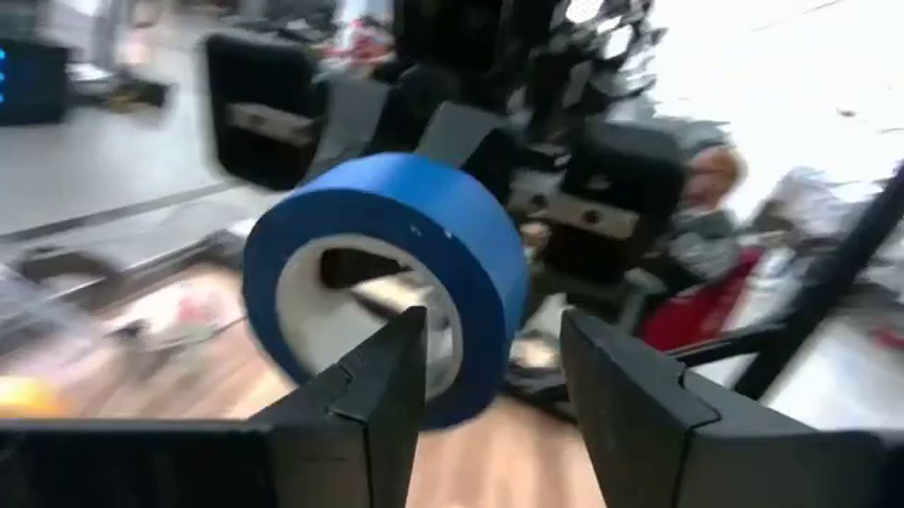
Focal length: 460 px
my fingertips and the blue tape roll seen at (393,198): how far apart (cm)?
4.4cm.
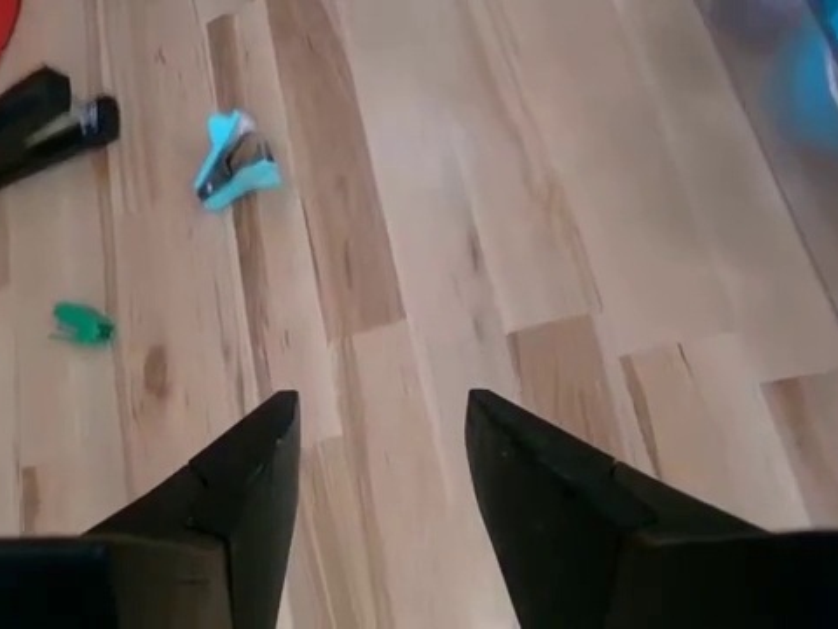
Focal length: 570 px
my fingertips and the blue tape roll seen at (812,119): how far apart (cm)?
21.6cm.
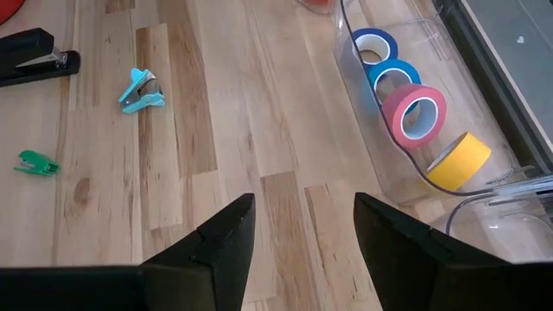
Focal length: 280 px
my fingertips and the blue tape roll seen at (392,65): how far apart (cm)?
23.9cm.
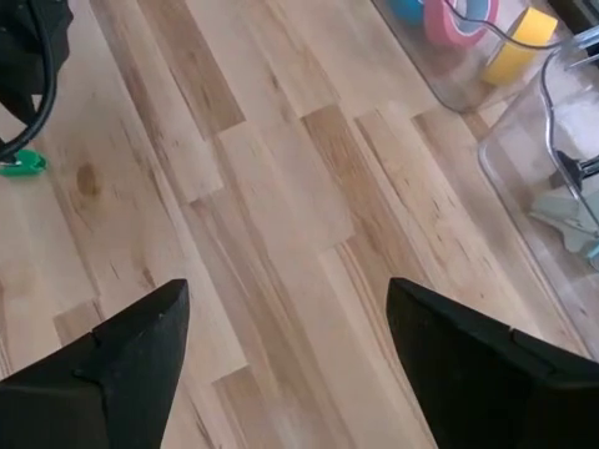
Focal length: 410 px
my fingertips and the yellow tape roll seen at (535,25): how far apart (cm)?
34.5cm.
